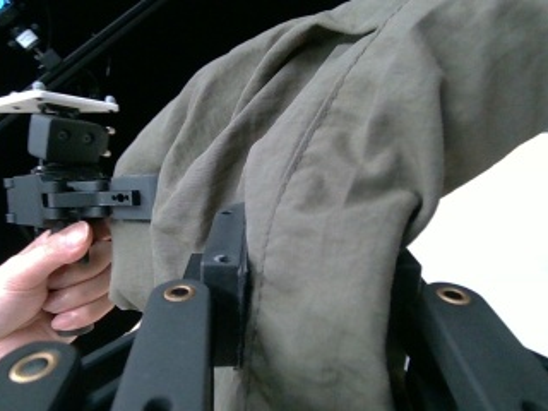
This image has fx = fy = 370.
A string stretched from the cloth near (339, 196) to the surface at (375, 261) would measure 1.5 centimetres.
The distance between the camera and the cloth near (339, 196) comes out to 7.6 centimetres.
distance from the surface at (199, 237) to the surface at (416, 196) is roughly 8.0 centimetres
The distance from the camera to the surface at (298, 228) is 7.7 centimetres.
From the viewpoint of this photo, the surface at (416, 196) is 7.3 centimetres away.
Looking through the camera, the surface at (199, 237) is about 13.0 centimetres away.
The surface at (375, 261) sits 6.8 centimetres from the camera.
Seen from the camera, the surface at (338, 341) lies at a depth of 6.5 centimetres.
